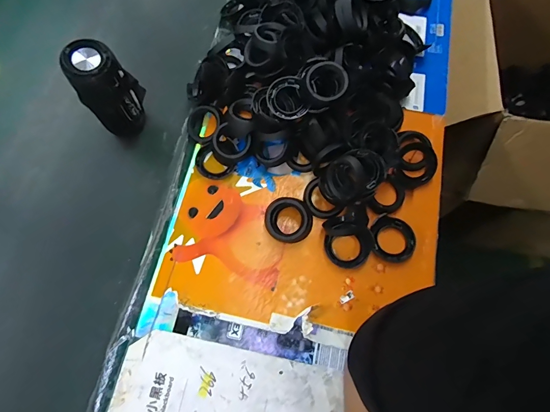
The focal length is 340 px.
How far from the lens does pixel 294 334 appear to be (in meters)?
0.44

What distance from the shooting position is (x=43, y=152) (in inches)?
21.92

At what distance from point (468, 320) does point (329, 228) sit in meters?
1.05

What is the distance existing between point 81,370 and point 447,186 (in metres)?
0.90

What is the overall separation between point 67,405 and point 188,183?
1.374 ft

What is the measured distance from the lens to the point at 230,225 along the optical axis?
0.49 metres

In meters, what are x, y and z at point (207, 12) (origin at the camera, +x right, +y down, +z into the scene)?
(-0.129, -0.369, 0.647)

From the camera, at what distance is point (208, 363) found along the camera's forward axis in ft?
1.40

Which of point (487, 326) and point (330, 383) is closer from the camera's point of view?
point (330, 383)

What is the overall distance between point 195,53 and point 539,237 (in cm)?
118.2

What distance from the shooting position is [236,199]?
0.50 metres

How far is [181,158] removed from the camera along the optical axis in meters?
0.53

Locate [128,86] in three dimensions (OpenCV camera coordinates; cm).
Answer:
(-20.4, -16.6, 47.2)

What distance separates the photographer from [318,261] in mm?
469

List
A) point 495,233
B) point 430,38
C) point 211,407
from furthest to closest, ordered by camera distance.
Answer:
point 495,233, point 430,38, point 211,407

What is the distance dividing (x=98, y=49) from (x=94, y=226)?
0.32 metres

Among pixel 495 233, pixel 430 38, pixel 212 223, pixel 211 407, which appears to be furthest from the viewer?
pixel 495 233

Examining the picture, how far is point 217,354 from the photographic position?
428 mm

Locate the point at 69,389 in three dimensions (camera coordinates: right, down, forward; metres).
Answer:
(-0.341, 0.305, 0.559)

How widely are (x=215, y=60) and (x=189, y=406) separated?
1.584 ft

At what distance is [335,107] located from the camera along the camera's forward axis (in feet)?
1.61

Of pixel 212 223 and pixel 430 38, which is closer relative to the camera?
pixel 212 223
